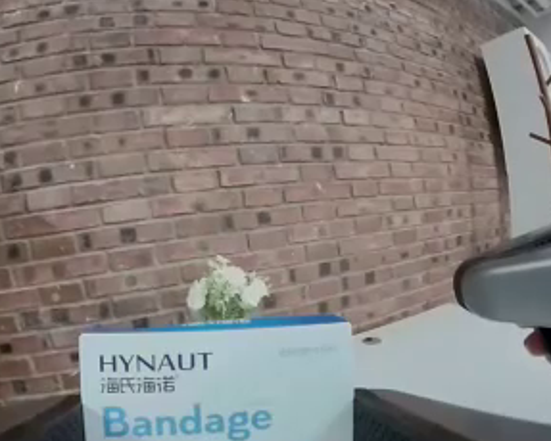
Query: Which sits in front relative to the camera, the surface at (392,240) or the red-brick wall seen at (191,91)?
Result: the red-brick wall seen at (191,91)
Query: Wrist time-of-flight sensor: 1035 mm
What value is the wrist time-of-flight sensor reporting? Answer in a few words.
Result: 1035 mm
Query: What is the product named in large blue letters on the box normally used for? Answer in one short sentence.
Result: It is used to cover and protect wounds.
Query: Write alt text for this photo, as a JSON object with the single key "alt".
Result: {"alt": "A white and blue HYNAUT Bandage box in front of small white flowers and a brick wall"}
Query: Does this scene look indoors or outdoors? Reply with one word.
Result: Indoors
